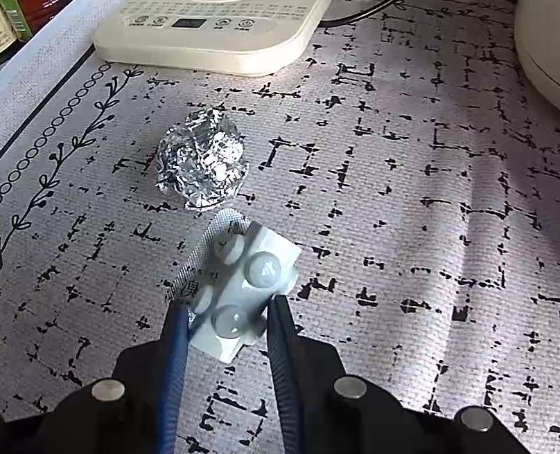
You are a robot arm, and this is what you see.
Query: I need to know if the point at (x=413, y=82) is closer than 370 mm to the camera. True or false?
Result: true
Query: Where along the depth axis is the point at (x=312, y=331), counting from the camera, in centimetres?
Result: Somewhere near 17.5 cm.
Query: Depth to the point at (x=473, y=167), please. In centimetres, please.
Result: Depth: 21.5 cm.
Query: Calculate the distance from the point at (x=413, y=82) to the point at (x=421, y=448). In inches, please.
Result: About 9.4 in.
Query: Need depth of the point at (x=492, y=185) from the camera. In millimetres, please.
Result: The point at (x=492, y=185) sits about 207 mm away.
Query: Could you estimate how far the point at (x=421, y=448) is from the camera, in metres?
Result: Its depth is about 0.073 m.
